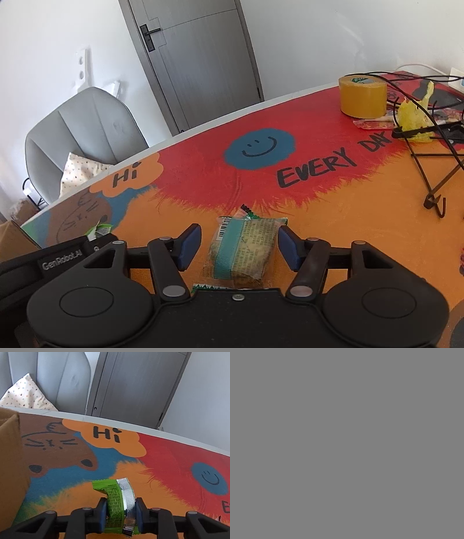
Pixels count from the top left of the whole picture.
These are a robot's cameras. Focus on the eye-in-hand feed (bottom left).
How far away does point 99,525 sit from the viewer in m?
0.092

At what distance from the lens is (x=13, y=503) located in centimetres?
11.0

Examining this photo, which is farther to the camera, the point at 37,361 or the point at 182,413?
the point at 182,413

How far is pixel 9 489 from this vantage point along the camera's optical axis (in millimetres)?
104

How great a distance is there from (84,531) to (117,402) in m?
1.751

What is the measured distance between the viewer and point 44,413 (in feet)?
1.045

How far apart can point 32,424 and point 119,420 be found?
1633 millimetres

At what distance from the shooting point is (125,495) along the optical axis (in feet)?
0.430

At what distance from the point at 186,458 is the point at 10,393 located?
622 mm

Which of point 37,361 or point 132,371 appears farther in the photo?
point 132,371

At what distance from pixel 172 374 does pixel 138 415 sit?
1.959 ft

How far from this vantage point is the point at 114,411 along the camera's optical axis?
1.809 metres

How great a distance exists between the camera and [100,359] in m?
1.472

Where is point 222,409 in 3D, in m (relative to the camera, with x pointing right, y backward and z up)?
(0.708, -0.929, 0.255)

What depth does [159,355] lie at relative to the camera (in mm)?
1461

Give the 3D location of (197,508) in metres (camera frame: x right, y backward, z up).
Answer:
(0.119, -0.210, -0.089)

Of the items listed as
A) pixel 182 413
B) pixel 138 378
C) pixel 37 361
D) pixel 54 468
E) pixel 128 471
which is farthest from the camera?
pixel 138 378
